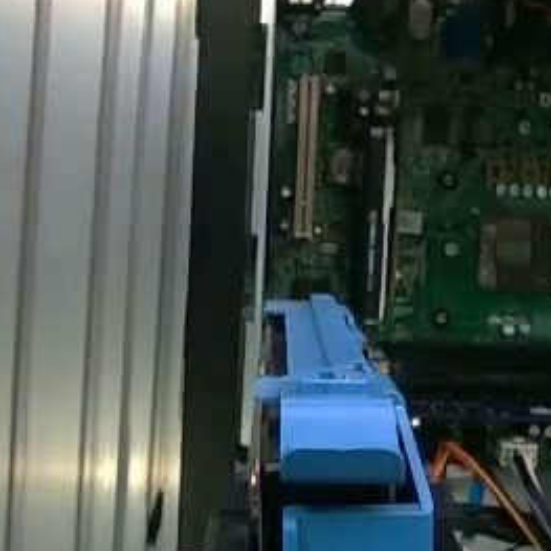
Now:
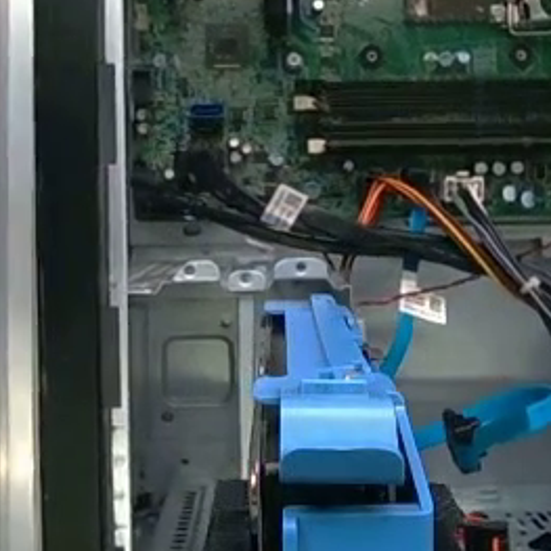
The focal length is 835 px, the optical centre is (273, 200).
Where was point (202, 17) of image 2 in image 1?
[288, 274]
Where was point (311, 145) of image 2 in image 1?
hidden
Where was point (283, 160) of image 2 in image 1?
hidden
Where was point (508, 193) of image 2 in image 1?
out of view
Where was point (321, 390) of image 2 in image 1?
on the gripper
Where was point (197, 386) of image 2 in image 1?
out of view
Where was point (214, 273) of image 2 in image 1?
out of view
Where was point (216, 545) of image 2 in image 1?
on the gripper
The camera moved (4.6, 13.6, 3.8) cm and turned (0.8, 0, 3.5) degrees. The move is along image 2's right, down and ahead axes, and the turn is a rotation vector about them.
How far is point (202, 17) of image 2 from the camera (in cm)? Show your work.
Same point in image 1: (288, 274)
Lens distortion: small
Corrected for the turn = (288, 274) rotated by (-0.8, 0, -3.5) degrees = (293, 285)
Shift in y = 285 - 17 = 268 px
Pixels from centre = 285 - 200 = 85 px
Depth = (focal length · move down - pixels from centre · move ahead) / shift = (835 · 13.6 - 85 · 3.8) / 268 = (11356 - 323) / 268 = 11033 / 268 = 41.2 cm
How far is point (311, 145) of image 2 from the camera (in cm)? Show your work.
Same point in image 1: hidden, so can't triangulate
Depth ≈ 39.2 cm
